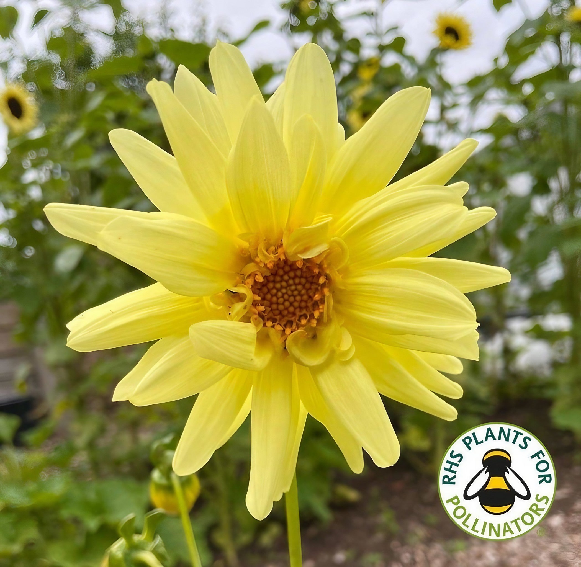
Query: How far is the pale yellow petal located at <270, 434> from me, looking through this camera? Reply in plain English.
Result: Estimated at 0.15 m.
Query: What's the distance from my viewpoint to the spot at pixel <405, 338>? Reply in plain English.
Result: 0.15 m or so.
Query: What is the distance between the camera and the spot at pixel <201, 387>? Reply in plain English.
Result: Roughly 0.15 m.
